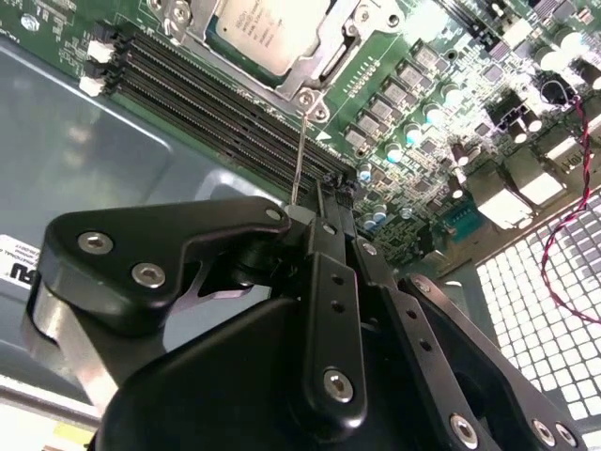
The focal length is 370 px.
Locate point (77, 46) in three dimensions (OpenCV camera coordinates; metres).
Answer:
(-0.115, -0.092, 0.191)

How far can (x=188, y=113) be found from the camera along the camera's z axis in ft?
0.678

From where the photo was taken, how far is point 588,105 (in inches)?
6.89

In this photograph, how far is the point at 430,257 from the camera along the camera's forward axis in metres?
0.225

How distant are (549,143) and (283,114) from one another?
0.137 m

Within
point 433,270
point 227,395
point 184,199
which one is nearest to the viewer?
point 227,395

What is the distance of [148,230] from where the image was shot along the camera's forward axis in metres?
0.082

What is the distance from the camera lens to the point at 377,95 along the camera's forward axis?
188 mm

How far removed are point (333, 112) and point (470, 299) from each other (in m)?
0.126

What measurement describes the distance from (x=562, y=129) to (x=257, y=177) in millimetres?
165

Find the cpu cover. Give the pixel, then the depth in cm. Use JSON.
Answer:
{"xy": [324, 58], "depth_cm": 17.4}

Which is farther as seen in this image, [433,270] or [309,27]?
[433,270]

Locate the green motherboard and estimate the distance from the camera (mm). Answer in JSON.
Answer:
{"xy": [423, 85], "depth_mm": 181}

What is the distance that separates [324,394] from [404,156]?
0.566ft

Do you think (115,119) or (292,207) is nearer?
(292,207)

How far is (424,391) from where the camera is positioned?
2.76 inches

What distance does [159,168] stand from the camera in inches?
7.91

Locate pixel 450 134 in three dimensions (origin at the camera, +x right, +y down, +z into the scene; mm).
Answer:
(81, -48, 198)

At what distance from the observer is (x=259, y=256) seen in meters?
0.108
